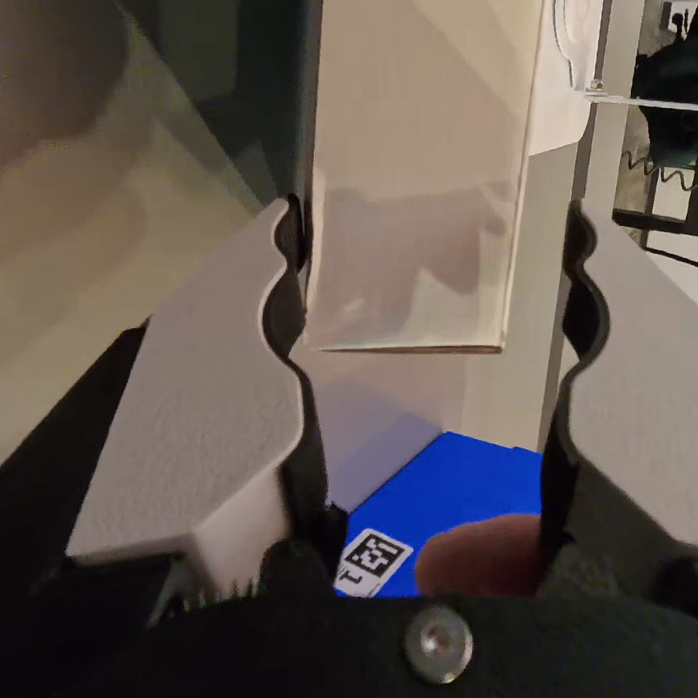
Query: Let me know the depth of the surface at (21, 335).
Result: It's about 16.9 cm away.
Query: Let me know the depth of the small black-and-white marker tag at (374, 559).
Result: It's about 30.0 cm away.
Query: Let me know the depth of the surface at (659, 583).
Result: It's about 6.5 cm away.
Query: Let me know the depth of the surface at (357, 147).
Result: It's about 12.1 cm away.
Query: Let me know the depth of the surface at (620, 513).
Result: It's about 6.6 cm away.
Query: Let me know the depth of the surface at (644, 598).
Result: It's about 6.8 cm away.
